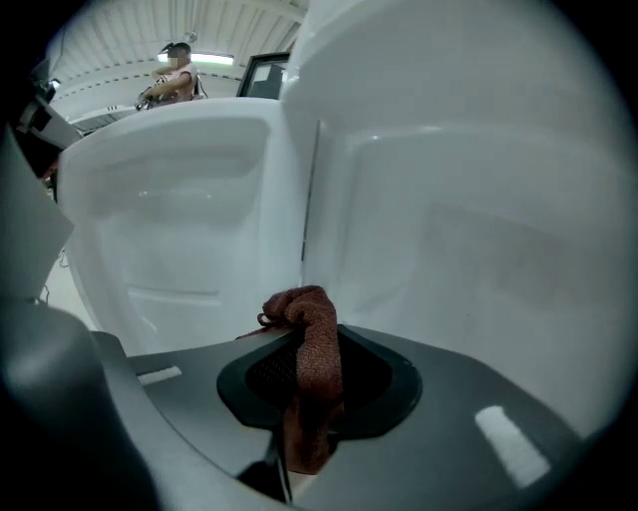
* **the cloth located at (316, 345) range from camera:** 8 cm
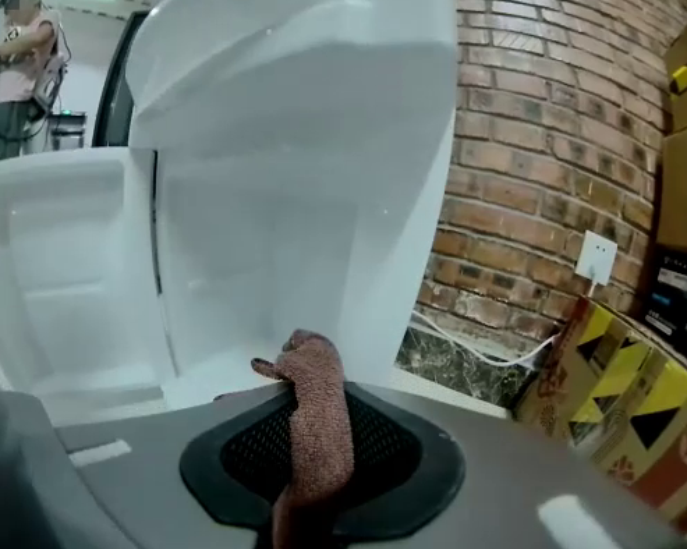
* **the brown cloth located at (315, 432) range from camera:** 8 cm
